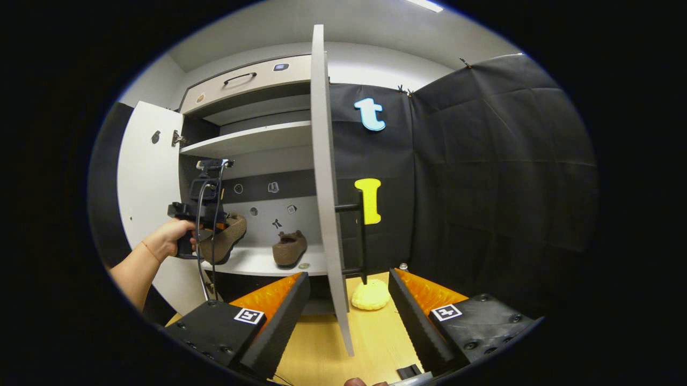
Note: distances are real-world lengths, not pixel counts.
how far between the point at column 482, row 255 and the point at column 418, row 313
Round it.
92 cm.

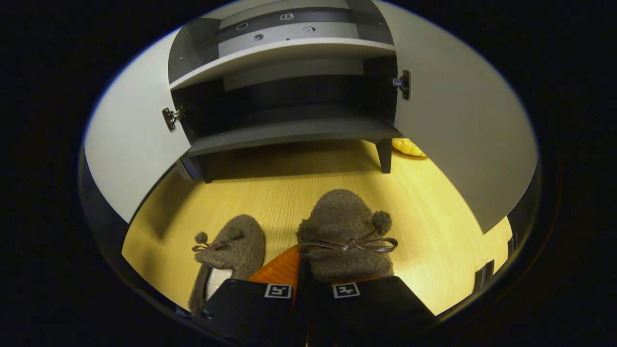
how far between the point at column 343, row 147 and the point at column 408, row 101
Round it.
27 cm.

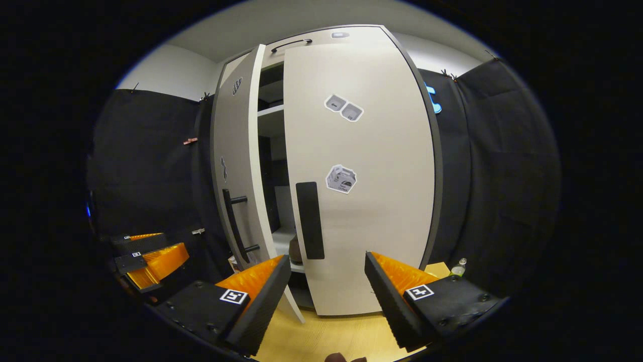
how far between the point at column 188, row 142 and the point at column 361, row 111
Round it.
136 cm.

